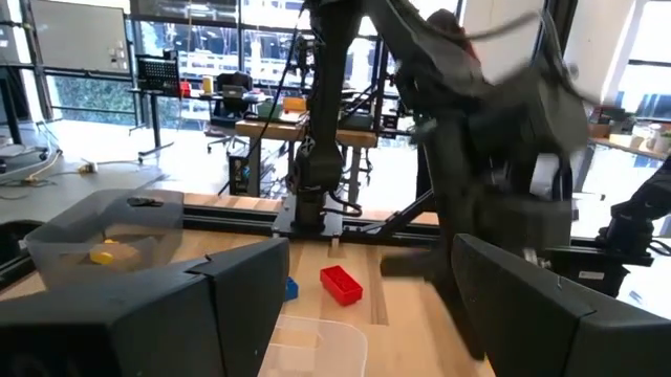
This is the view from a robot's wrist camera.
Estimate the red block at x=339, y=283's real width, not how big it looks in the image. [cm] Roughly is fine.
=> 4
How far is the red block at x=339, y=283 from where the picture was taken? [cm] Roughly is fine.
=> 48
